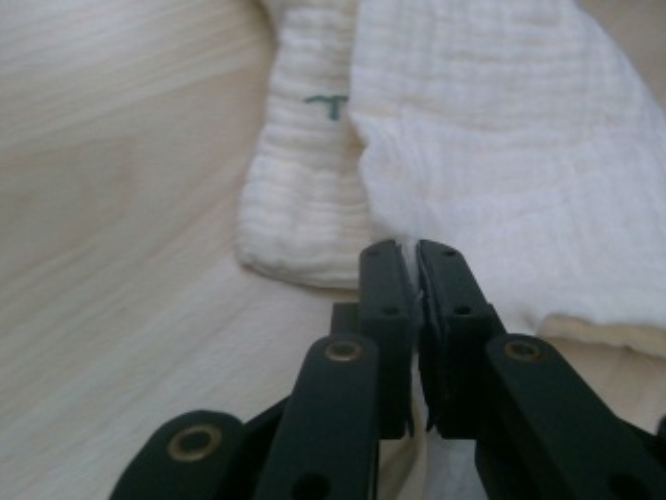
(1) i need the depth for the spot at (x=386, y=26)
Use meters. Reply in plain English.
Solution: The spot at (x=386, y=26) is at a depth of 0.128 m.
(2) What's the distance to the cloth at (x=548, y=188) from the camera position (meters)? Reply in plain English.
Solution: The estimated depth of the cloth at (x=548, y=188) from the camera is 0.123 m.
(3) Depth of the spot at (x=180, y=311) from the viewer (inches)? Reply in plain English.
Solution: From the viewpoint of this photo, the spot at (x=180, y=311) is 4.6 in away.
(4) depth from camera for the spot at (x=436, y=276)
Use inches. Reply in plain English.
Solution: The spot at (x=436, y=276) is at a depth of 3.3 in.
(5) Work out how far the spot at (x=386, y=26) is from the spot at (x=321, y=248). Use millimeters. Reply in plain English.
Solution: Measured in 3D, the distance from the spot at (x=386, y=26) to the spot at (x=321, y=248) is 71 mm.
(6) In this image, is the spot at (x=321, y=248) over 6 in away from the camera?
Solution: no
